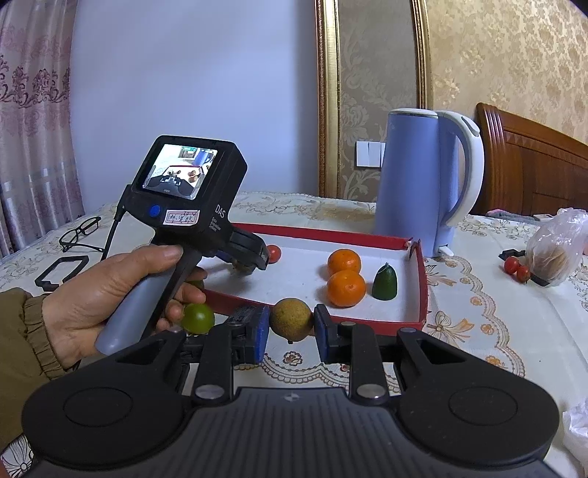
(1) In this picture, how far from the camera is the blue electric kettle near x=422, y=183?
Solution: 14.7 inches
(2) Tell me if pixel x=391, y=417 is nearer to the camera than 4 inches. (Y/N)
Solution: Y
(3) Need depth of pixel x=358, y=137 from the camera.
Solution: 34.7 inches
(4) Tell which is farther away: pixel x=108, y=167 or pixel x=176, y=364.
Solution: Pixel x=108, y=167
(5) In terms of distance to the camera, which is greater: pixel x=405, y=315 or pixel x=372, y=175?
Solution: Pixel x=372, y=175
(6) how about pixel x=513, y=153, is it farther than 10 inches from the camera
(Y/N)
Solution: Y
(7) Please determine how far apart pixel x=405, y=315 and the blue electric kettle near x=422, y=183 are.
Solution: 8.1 inches
